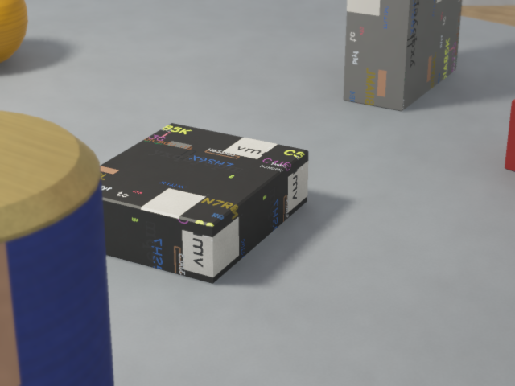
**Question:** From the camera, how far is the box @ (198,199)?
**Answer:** approximately 421 millimetres

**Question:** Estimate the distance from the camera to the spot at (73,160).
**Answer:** approximately 211 millimetres

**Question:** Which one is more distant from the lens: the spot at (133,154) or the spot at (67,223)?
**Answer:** the spot at (133,154)

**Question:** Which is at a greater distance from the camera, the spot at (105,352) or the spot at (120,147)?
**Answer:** the spot at (120,147)

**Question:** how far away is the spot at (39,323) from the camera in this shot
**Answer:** approximately 200 millimetres

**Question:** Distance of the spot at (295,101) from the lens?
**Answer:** approximately 603 millimetres

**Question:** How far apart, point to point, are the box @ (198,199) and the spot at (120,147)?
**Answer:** approximately 129 millimetres

